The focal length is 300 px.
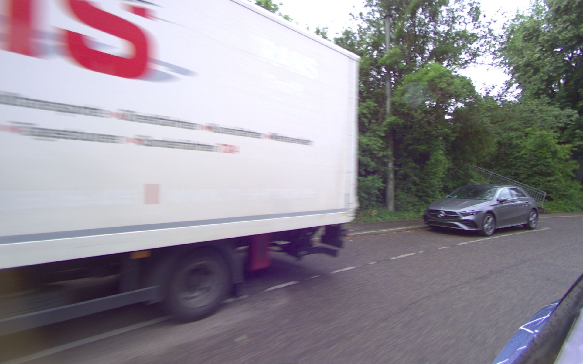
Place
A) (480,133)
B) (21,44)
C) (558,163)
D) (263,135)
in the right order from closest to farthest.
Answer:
(21,44)
(263,135)
(480,133)
(558,163)

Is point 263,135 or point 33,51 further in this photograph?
point 263,135

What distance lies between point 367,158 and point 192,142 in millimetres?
9632

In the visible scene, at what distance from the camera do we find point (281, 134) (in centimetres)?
365

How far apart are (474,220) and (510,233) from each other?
4.63ft

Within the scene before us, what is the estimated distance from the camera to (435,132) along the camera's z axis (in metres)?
12.4

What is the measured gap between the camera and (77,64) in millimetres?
2294

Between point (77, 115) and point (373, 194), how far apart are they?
1118 centimetres

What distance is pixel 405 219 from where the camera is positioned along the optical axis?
11.4m

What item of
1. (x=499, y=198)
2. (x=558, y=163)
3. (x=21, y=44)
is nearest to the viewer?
(x=21, y=44)

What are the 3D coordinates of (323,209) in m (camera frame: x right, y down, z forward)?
(0.50, 0.41, 4.16)

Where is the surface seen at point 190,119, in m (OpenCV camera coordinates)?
(-0.93, -0.54, 2.89)

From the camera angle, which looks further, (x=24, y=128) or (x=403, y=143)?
(x=403, y=143)

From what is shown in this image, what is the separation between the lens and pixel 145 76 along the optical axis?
2621mm

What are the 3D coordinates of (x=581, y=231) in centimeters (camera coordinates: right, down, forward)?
(887, 154, 911)

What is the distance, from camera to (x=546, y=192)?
1753 cm

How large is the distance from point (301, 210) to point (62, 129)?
8.47 feet

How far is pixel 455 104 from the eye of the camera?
1187 cm

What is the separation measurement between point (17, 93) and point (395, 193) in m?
12.7

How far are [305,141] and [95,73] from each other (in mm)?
2355

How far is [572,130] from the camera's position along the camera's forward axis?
1868 centimetres

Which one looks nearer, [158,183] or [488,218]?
[158,183]

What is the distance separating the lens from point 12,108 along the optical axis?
2050mm
